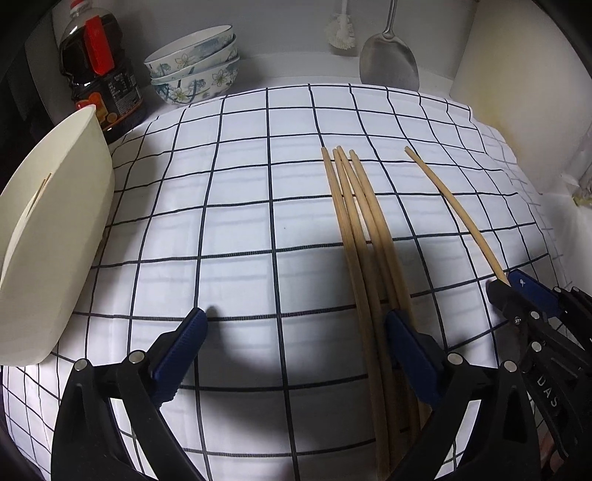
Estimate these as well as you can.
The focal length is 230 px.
Estimate how far from the lens the point at (228, 316) is. 11.6 centimeters
Estimate how far from the lens the point at (128, 293) is. 11.9 centimeters
Estimate how far from the lens the point at (167, 325) is. 11.1 centimeters
Estimate how far from the lens the point at (321, 66) is. 27.5 centimeters
Estimate how far from the lens the point at (404, 265) is. 13.1 centimeters
Estimate how far from the lens the point at (435, 128) is. 20.9 centimeters
Estimate depth: the point at (232, 281). 12.6 centimeters
